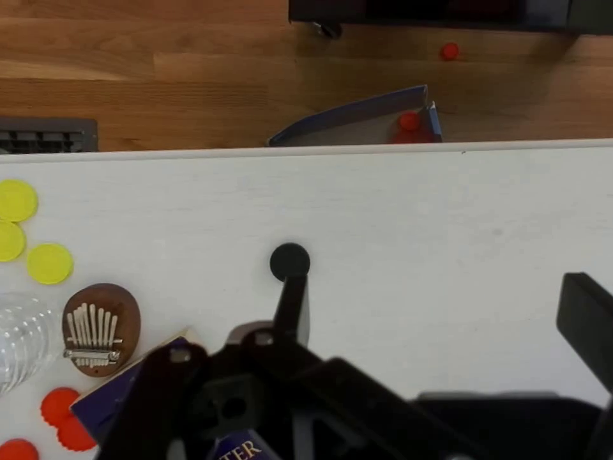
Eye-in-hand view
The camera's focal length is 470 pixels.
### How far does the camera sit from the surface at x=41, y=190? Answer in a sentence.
The surface at x=41, y=190 sits 14.7 inches from the camera.

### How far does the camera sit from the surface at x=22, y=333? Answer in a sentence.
The surface at x=22, y=333 sits 13.1 inches from the camera.

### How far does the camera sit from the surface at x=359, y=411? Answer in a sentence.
The surface at x=359, y=411 sits 3.3 inches from the camera.

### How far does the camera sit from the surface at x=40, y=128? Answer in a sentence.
The surface at x=40, y=128 sits 40.3 inches from the camera.

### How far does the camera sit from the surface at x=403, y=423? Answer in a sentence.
The surface at x=403, y=423 sits 3.1 inches from the camera.

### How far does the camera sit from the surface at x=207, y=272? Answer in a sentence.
The surface at x=207, y=272 sits 14.8 inches from the camera.

